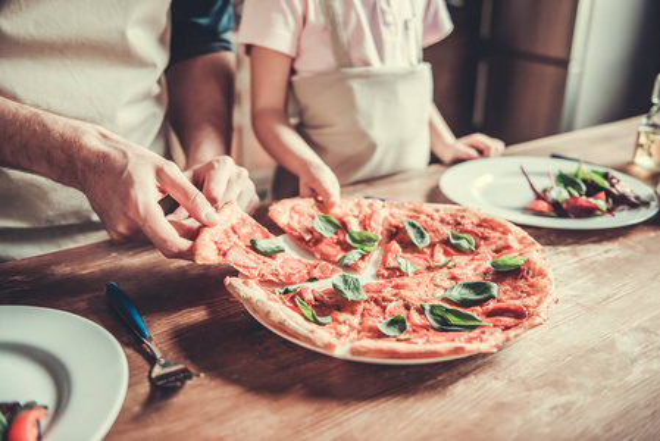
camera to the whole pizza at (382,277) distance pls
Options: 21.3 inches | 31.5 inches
31.5 inches
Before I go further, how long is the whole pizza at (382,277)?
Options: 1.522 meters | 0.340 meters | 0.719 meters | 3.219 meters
0.340 meters
